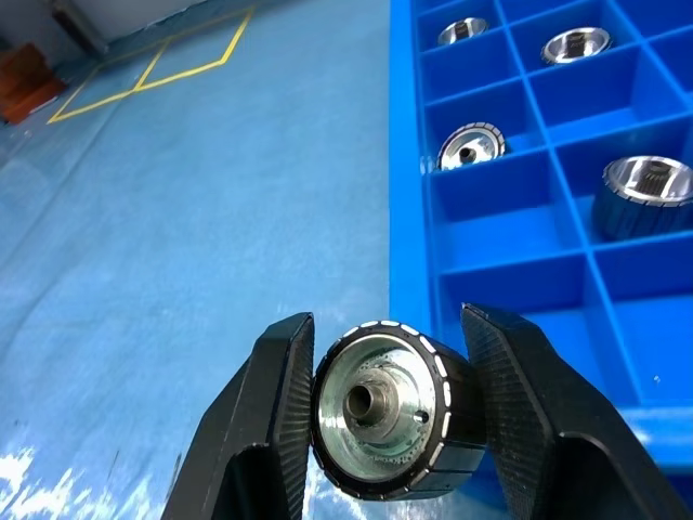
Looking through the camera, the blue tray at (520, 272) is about 6.0 inches away.
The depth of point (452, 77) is 9.4 inches.
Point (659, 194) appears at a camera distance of 6.2 inches.
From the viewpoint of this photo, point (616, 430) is 2.4 inches away.
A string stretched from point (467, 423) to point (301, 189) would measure 8.4 inches.
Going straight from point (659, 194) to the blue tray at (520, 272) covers 2.4 inches.
